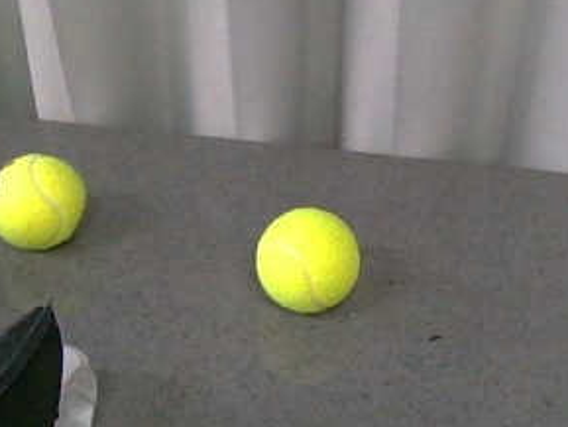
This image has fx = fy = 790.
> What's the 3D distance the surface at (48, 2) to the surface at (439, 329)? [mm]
Roughly 430 millimeters
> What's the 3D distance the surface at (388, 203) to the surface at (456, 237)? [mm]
Roughly 67 millimeters
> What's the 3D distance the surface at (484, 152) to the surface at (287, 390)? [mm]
Roughly 336 millimeters
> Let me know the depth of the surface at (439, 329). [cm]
Roughly 51.6 centimeters
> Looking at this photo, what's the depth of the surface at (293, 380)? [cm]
Roughly 48.0 centimeters
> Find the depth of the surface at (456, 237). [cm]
Roughly 60.2 centimeters
